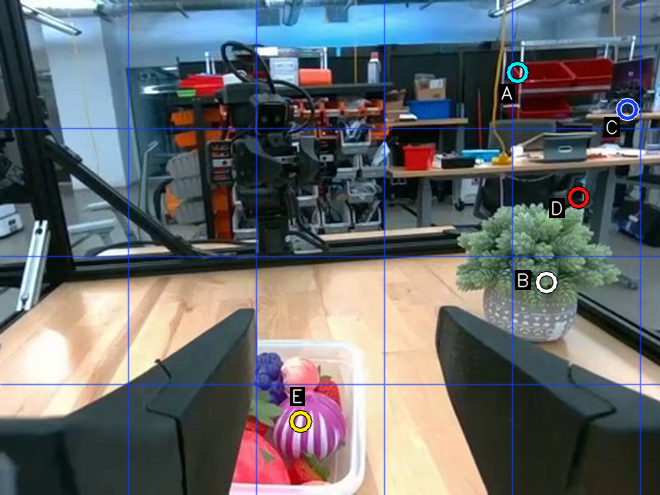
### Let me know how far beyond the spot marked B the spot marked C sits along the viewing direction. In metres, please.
~3.3 metres

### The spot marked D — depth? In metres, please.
~3.0 metres

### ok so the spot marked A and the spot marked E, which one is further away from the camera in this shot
the spot marked A

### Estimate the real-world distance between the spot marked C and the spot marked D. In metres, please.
~1.3 metres

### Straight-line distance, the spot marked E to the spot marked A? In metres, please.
~5.2 metres

